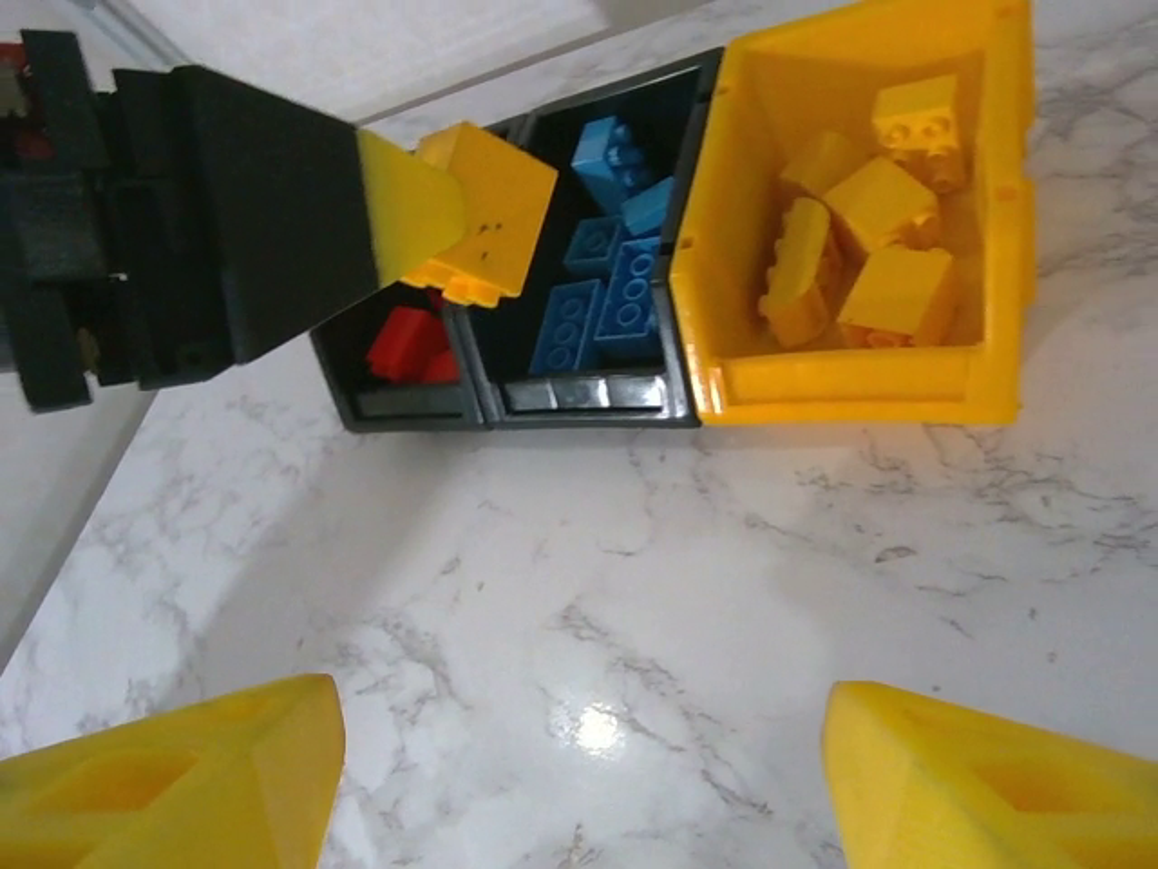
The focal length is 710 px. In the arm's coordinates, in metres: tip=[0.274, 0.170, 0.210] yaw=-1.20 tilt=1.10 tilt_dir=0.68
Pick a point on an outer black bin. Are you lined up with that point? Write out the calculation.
Outer black bin: pixel (661, 104)
Spot straight below the gripper: (886, 831)
Gap right in the picture: about -0.026 m
Gap up in the picture: about 0.329 m
Picture right, in the arm's axes = (cos(yaw), sin(yaw)) = (cos(-1.20), sin(-1.20)) = (0.362, -0.932)
Picture up, in the arm's axes = (-sin(yaw), cos(yaw)) = (0.932, 0.362)
Move = gap right * picture right + gap up * picture up = -0.026 * (0.362, -0.932) + 0.329 * (0.932, 0.362) = (0.297, 0.143) m
New position = tip + move = (0.274, 0.170) + (0.297, 0.143) = (0.571, 0.313) m
Distance to move = sqrt(0.297^2 + 0.143^2) = 0.330 m
Lined up (within 0.02 m)? 0.330 >= 0.02, so no
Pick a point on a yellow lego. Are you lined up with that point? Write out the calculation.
Yellow lego: pixel (901, 299)
Spot straight below the gripper: (886, 831)
Gap right in the picture: about 0.053 m
Gap up in the picture: about 0.181 m
Picture right, in the arm's axes = (cos(yaw), sin(yaw)) = (cos(-1.20), sin(-1.20)) = (0.362, -0.932)
Picture up, in the arm's axes = (-sin(yaw), cos(yaw)) = (0.932, 0.362)
Move = gap right * picture right + gap up * picture up = 0.053 * (0.362, -0.932) + 0.181 * (0.932, 0.362) = (0.188, 0.016) m
New position = tip + move = (0.274, 0.170) + (0.188, 0.016) = (0.462, 0.186) m
Distance to move = sqrt(0.188^2 + 0.016^2) = 0.189 m
Lined up (within 0.02 m)? 0.189 >= 0.02, so no
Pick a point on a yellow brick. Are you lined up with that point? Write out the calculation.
Yellow brick: pixel (806, 272)
Spot straight below the gripper: (886, 831)
Gap right in the picture: about 0.021 m (measured parallel to the ground, though from here the point appears left of the landing spot)
Gap up in the picture: about 0.211 m
Picture right, in the arm's axes = (cos(yaw), sin(yaw)) = (cos(-1.20), sin(-1.20)) = (0.362, -0.932)
Picture up, in the arm's axes = (-sin(yaw), cos(yaw)) = (0.932, 0.362)
Move = gap right * picture right + gap up * picture up = 0.021 * (0.362, -0.932) + 0.211 * (0.932, 0.362) = (0.204, 0.057) m
New position = tip + move = (0.274, 0.170) + (0.204, 0.057) = (0.478, 0.227) m
Distance to move = sqrt(0.204^2 + 0.057^2) = 0.212 m
Lined up (within 0.02 m)? 0.212 >= 0.02, so no
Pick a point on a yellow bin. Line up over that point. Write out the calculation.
Yellow bin: pixel (802, 80)
Spot straight below the gripper: (886, 831)
Gap right in the picture: about 0.042 m (measured parallel to the ground, though from here the point appears left of the landing spot)
Gap up in the picture: about 0.301 m
Picture right, in the arm's axes = (cos(yaw), sin(yaw)) = (cos(-1.20), sin(-1.20)) = (0.362, -0.932)
Picture up, in the arm's axes = (-sin(yaw), cos(yaw)) = (0.932, 0.362)
Move = gap right * picture right + gap up * picture up = 0.042 * (0.362, -0.932) + 0.301 * (0.932, 0.362) = (0.296, 0.070) m
New position = tip + move = (0.274, 0.170) + (0.296, 0.070) = (0.570, 0.240) m
Distance to move = sqrt(0.296^2 + 0.070^2) = 0.304 m
Already lined up (within 0.02 m)? 0.304 >= 0.02, so no
